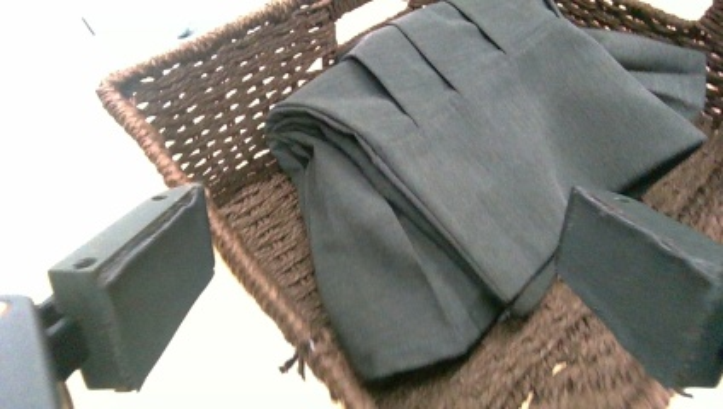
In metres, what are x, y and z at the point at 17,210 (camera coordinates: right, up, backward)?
(-0.271, -0.004, -0.290)

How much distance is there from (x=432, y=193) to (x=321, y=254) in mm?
78

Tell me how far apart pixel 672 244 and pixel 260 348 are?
227mm

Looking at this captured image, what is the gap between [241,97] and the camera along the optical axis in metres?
0.251

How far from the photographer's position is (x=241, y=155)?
28.9 cm

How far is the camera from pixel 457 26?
0.912 ft

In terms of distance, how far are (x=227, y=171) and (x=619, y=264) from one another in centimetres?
26.6

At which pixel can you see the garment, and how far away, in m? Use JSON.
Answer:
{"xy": [476, 179], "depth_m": 0.227}

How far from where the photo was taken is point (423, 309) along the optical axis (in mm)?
200

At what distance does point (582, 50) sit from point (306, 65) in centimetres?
19.6

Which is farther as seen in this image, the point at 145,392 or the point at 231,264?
the point at 145,392

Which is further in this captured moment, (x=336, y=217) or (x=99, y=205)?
(x=99, y=205)

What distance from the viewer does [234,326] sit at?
0.244 meters

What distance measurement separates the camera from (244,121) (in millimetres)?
266

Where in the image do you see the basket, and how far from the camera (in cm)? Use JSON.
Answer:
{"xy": [196, 109], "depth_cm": 23.4}

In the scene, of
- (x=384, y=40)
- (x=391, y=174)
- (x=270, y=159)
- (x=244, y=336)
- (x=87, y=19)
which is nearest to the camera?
(x=391, y=174)

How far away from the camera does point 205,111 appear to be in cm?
23.9

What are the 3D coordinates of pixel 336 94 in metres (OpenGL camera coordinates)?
(-0.017, 0.073, -0.245)

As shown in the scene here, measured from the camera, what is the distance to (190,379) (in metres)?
0.227
